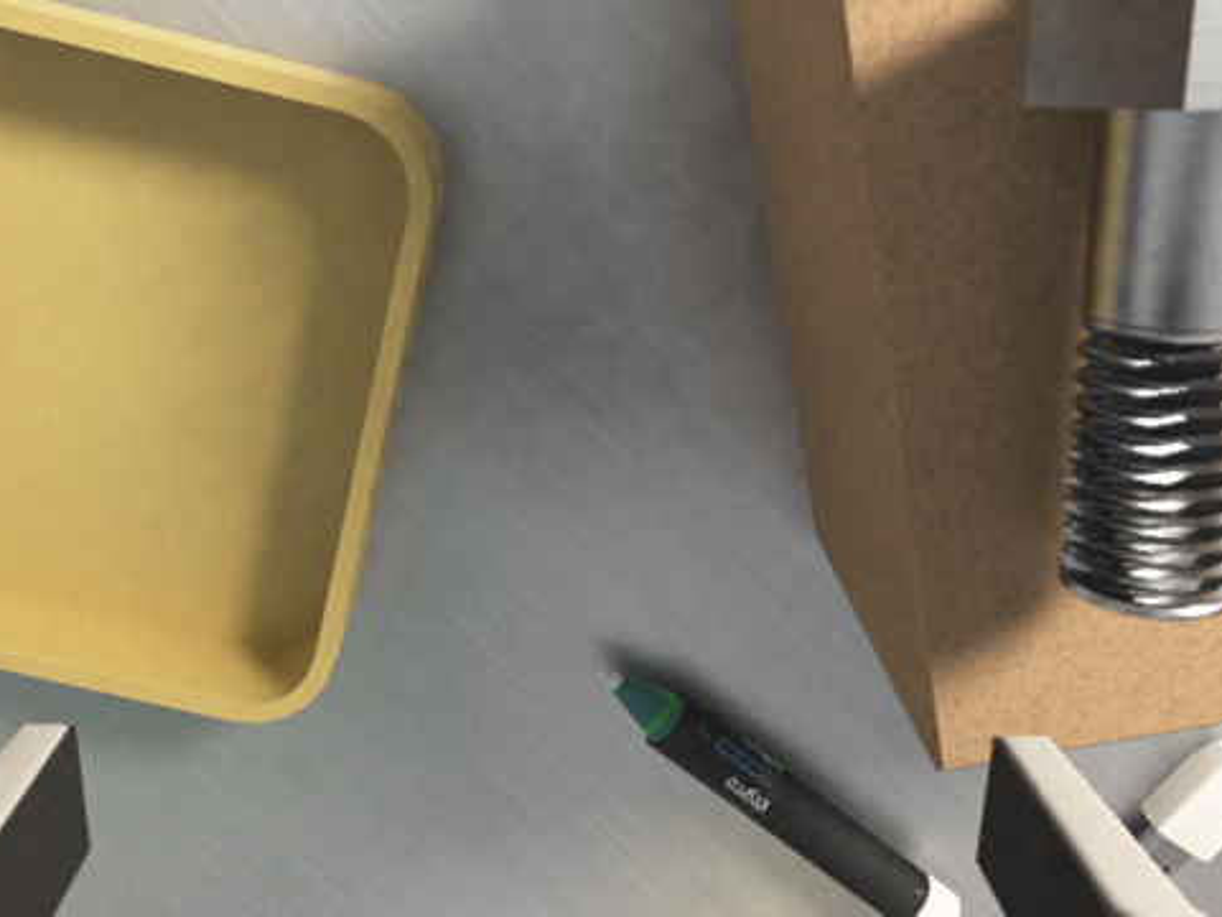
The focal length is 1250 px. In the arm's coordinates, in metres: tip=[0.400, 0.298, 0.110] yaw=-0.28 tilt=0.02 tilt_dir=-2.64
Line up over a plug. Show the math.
Plug: at (1202, 806)
Going straight down, the gripper lands at: (539, 477)
Gap right in the image: about 0.141 m
Gap up in the image: about -0.068 m
Image right, in the arm's axes = (cos(yaw), sin(yaw)) = (cos(-0.28), sin(-0.28)) = (0.961, -0.276)
Image up, in the arm's axes = (-sin(yaw), cos(yaw)) = (0.276, 0.961)
Move = gap right * image right + gap up * image up = 0.141 * (0.961, -0.276) + (-0.068) * (0.276, 0.961) = (0.117, -0.104) m
Target = tip + move = (0.400, 0.298) + (0.117, -0.104) = (0.517, 0.194) m
Distance to move = sqrt(0.117^2 + (-0.104)^2) = 0.157 m
Lined up to begin with (within 0.02 m)? 0.157 >= 0.02, so no
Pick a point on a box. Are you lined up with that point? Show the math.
Box: at (978, 388)
Going straight down, the gripper lands at: (539, 477)
Gap right in the image: about 0.056 m
Gap up in the image: about 0.044 m
Image right, in the arm's axes = (cos(yaw), sin(yaw)) = (cos(-0.28), sin(-0.28)) = (0.961, -0.276)
Image up, in the arm's axes = (-sin(yaw), cos(yaw)) = (0.276, 0.961)
Move = gap right * image right + gap up * image up = 0.056 * (0.961, -0.276) + 0.044 * (0.276, 0.961) = (0.066, 0.027) m
Target = tip + move = (0.400, 0.298) + (0.066, 0.027) = (0.466, 0.325) m
Distance to move = sqrt(0.066^2 + 0.027^2) = 0.071 m
Lined up (within 0.02 m)? 0.071 >= 0.02, so no
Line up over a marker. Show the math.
Marker: at (780, 803)
Going straight down, the gripper lands at: (539, 477)
Gap right in the image: about 0.052 m
Gap up in the image: about -0.067 m
Image right, in the arm's axes = (cos(yaw), sin(yaw)) = (cos(-0.28), sin(-0.28)) = (0.961, -0.276)
Image up, in the arm's axes = (-sin(yaw), cos(yaw)) = (0.276, 0.961)
Move = gap right * image right + gap up * image up = 0.052 * (0.961, -0.276) + (-0.067) * (0.276, 0.961) = (0.031, -0.079) m
Target = tip + move = (0.400, 0.298) + (0.031, -0.079) = (0.431, 0.219) m
Distance to move = sqrt(0.031^2 + (-0.079)^2) = 0.085 m
Lined up to begin with (within 0.02 m)? 0.085 >= 0.02, so no
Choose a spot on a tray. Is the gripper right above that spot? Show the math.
Tray: at (67, 342)
Going straight down, the gripper lands at: (539, 477)
Gap right in the image: about -0.092 m
Gap up in the image: about 0.029 m
Image right, in the arm's axes = (cos(yaw), sin(yaw)) = (cos(-0.28), sin(-0.28)) = (0.961, -0.276)
Image up, in the arm's axes = (-sin(yaw), cos(yaw)) = (0.276, 0.961)
Move = gap right * image right + gap up * image up = -0.092 * (0.961, -0.276) + 0.029 * (0.276, 0.961) = (-0.080, 0.053) m
Target = tip + move = (0.400, 0.298) + (-0.080, 0.053) = (0.320, 0.351) m
Distance to move = sqrt((-0.080)^2 + 0.053^2) = 0.096 m
Lined up (within 0.02 m)? 0.096 >= 0.02, so no
